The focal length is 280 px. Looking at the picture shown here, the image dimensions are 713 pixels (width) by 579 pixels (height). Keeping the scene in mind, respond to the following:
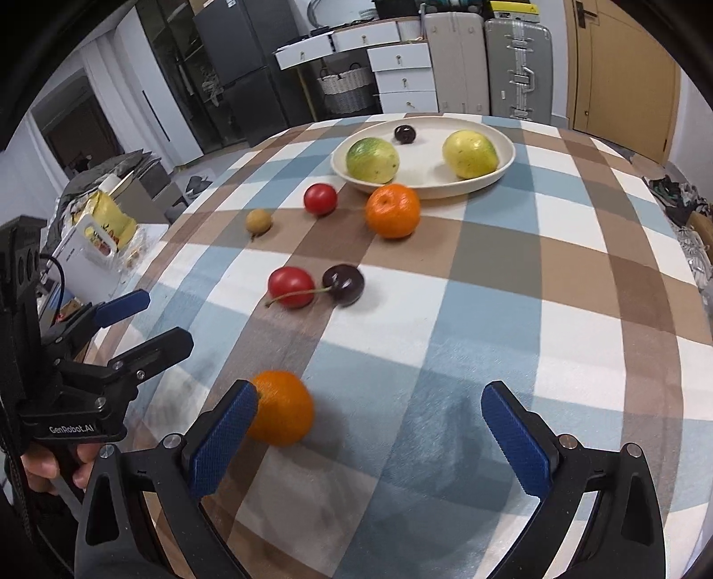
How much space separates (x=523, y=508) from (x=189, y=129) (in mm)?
3270

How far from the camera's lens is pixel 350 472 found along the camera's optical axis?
12.1 cm

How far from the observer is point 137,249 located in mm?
508

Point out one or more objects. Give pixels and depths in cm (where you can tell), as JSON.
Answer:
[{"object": "cream oval plate", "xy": [504, 167]}, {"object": "yellow bag", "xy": [105, 218]}, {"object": "tan longan", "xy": [259, 222], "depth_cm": 23.8}, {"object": "dark cherry", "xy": [343, 285], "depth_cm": 16.5}]

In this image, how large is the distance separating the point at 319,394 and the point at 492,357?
100mm

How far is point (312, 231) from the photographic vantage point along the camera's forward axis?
23.5 centimetres

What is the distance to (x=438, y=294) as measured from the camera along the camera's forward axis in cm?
17.0

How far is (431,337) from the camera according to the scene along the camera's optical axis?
0.155 meters

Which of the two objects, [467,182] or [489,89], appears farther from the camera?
[489,89]

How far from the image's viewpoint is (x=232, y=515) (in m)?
0.113

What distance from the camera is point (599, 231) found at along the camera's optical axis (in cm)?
16.9

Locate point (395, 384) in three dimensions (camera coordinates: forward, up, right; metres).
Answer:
(0.144, -0.041, 0.014)

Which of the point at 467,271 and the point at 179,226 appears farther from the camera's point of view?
the point at 179,226

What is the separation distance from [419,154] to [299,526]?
35.2 centimetres

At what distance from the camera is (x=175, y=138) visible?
1997 millimetres

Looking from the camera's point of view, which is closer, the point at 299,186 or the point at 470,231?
the point at 470,231

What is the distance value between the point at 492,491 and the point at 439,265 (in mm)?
145

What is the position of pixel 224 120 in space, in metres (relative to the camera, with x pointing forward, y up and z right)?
(1.765, 1.691, -1.300)
